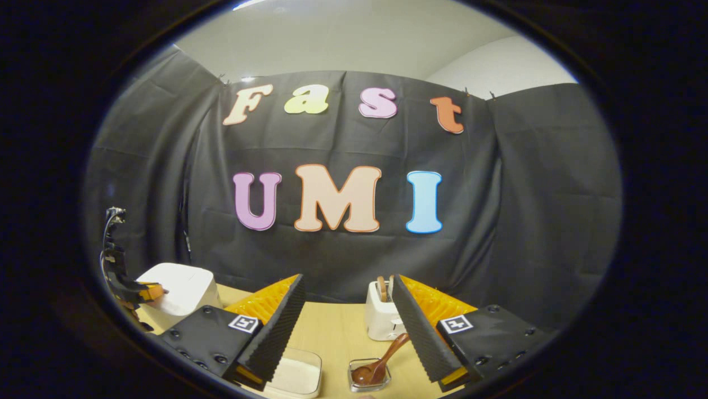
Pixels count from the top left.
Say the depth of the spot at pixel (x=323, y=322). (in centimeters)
49.2 cm
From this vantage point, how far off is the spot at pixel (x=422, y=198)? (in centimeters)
79.6 cm
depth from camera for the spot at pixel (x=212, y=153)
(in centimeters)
66.7 cm
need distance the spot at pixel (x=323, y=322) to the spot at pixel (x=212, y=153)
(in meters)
0.977 m
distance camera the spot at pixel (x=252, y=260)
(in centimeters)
73.7 cm
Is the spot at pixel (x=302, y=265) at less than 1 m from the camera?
yes
